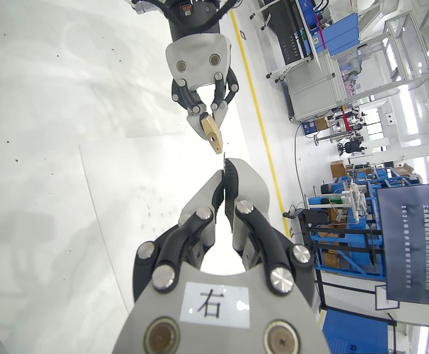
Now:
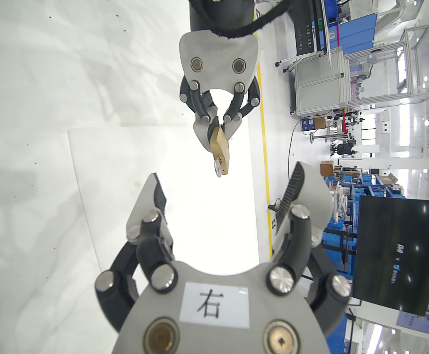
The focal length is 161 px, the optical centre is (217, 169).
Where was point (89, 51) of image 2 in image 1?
[95, 79]
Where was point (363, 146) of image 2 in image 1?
[372, 142]
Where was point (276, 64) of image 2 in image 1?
[267, 76]
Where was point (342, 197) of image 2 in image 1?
[359, 195]
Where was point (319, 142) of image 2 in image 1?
[325, 143]
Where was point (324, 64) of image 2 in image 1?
[314, 68]
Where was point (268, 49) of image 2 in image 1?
[258, 64]
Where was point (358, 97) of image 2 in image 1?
[354, 93]
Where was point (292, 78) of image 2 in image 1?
[285, 87]
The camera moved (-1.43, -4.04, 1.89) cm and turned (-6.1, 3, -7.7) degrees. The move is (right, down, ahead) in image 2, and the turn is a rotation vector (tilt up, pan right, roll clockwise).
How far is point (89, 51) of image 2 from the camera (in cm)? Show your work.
Match in image 1: (95, 79)
Lens distortion: too large to triangulate
Depth by eye ≈ 21.2 cm
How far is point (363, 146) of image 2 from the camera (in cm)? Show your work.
Match in image 1: (372, 142)
Lens distortion: too large to triangulate
Depth by eye ≈ 561.6 cm
